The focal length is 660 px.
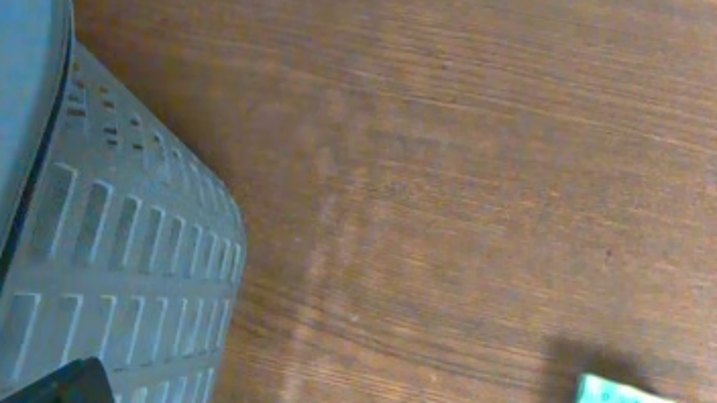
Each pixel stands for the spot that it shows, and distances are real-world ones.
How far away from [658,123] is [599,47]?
0.063m

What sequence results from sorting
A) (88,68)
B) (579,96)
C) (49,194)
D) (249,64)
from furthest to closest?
1. (249,64)
2. (579,96)
3. (88,68)
4. (49,194)

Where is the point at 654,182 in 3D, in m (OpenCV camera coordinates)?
(0.185, -0.012, 0.392)

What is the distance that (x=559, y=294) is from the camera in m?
0.392

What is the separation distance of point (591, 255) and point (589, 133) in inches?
3.08

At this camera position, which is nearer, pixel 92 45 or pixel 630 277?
pixel 630 277

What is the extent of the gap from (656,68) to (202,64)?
0.309 meters

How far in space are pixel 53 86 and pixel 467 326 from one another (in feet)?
0.955

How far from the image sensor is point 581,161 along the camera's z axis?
0.404 metres

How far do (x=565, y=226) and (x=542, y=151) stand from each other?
50mm

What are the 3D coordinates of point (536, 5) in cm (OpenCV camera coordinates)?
(12.1, -13.4, 43.1)

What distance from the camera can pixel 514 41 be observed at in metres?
0.429

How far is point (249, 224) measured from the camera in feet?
1.454

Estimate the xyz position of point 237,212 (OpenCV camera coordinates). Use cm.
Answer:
(-7.3, 0.6, 42.2)

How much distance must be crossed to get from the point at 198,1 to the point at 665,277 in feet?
1.212

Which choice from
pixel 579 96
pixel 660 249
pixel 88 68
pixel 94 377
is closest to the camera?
pixel 94 377

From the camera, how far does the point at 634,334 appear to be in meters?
0.378

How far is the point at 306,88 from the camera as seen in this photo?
1.489 feet

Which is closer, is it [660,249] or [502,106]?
[660,249]

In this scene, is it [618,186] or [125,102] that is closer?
[125,102]

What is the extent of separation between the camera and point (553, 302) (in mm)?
392

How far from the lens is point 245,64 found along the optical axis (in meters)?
0.468

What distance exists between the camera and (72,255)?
0.220m
